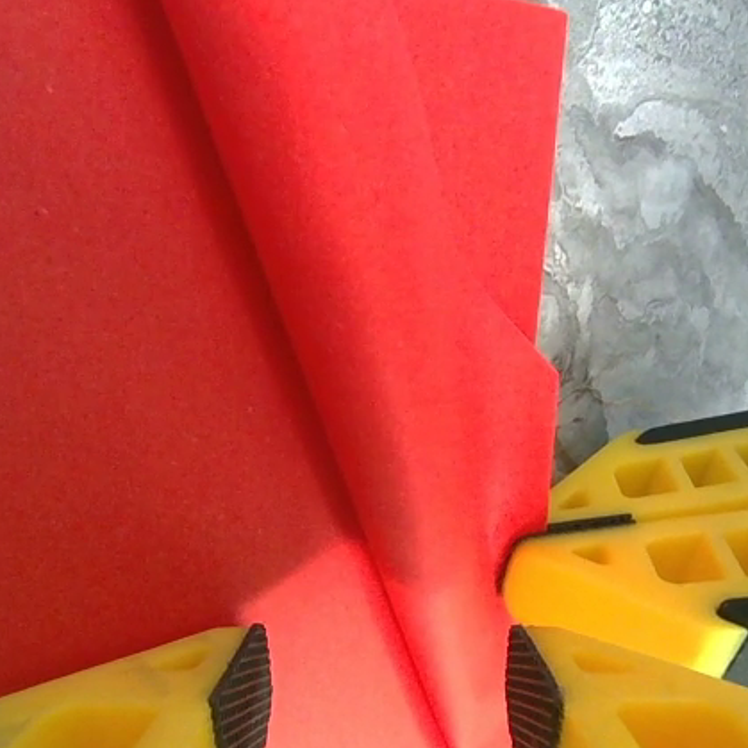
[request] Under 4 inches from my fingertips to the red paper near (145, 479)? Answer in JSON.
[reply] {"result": true}
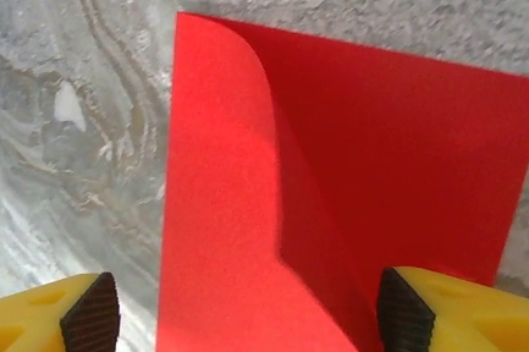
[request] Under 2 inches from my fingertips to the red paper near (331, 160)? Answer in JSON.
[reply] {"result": true}
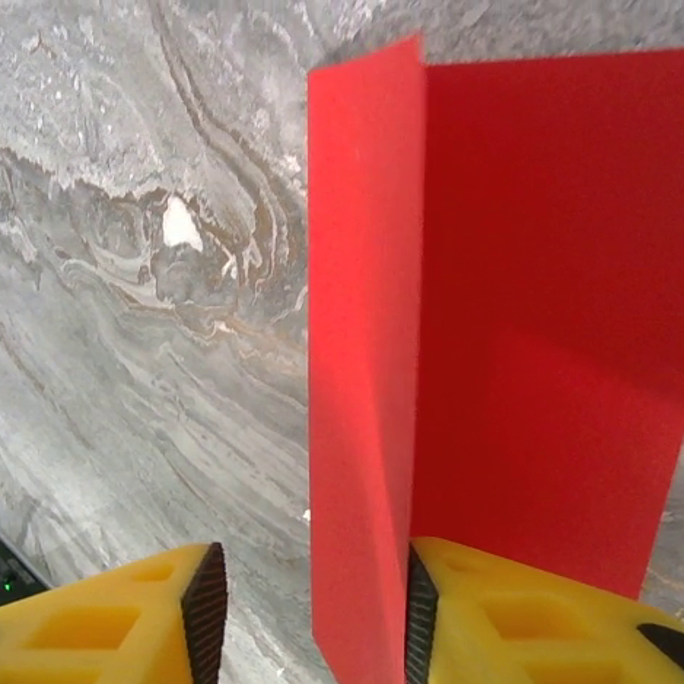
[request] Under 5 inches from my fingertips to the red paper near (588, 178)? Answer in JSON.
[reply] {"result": true}
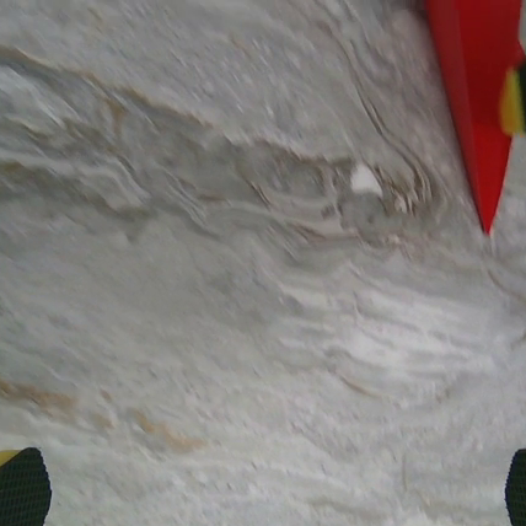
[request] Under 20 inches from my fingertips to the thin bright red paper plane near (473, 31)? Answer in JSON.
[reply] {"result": true}
